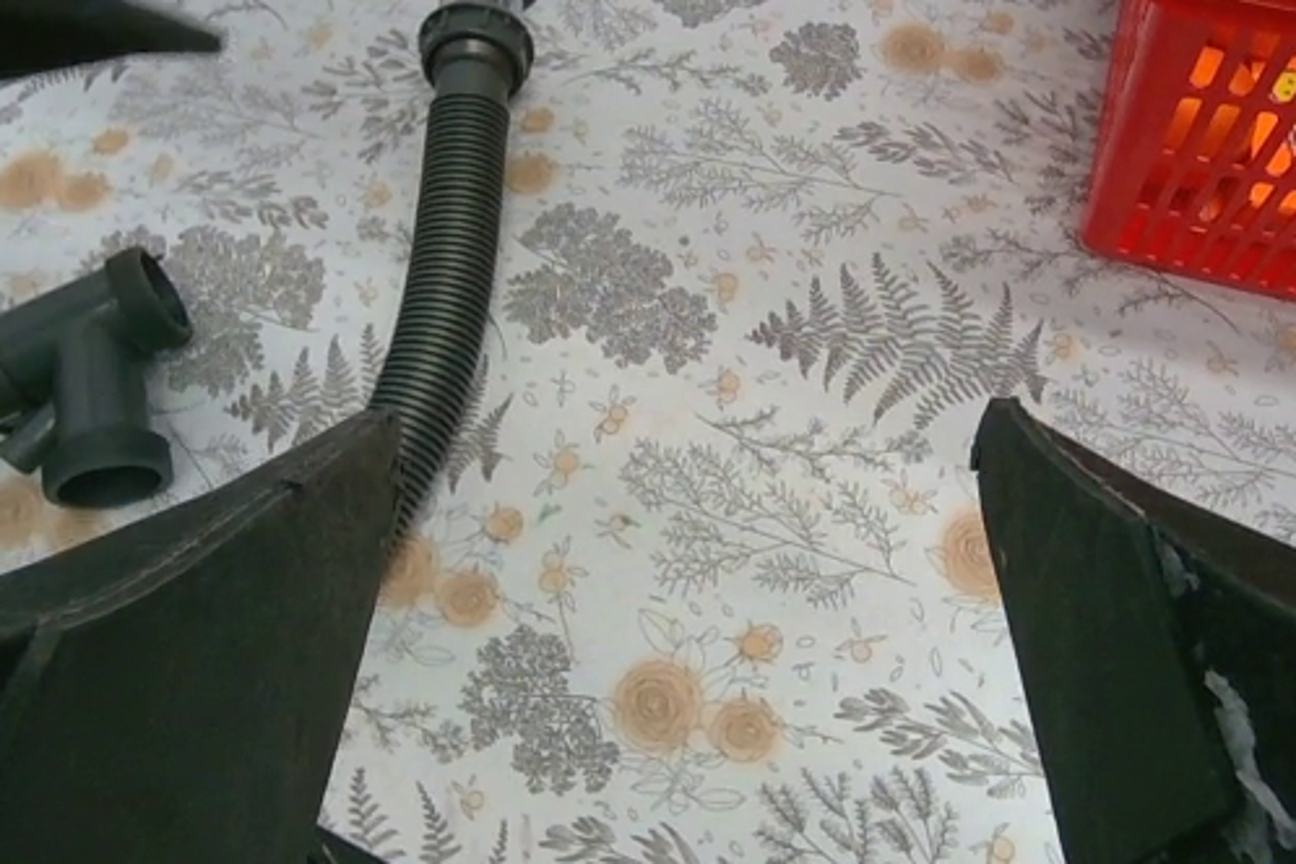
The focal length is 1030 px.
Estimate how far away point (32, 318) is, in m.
0.527
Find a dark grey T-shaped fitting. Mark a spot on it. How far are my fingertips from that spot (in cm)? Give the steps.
Where the fingertips would meet: pixel (688, 434), depth ~ 14.9 cm
Dark grey T-shaped fitting: pixel (48, 370), depth ~ 52.5 cm
Forward = object depth - fingertip depth = 52.5 - 14.9 = 37.6 cm
Right of the fingertips ~ -33.6 cm
Down from the fingertips ~ 1.6 cm
Total distance = sqrt(forward**2 + right**2 + down**2) = sqrt(37.6**2 + (-33.6)**2 + 1.6**2) = 50.5 cm
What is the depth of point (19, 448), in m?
0.509
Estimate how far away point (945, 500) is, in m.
0.507
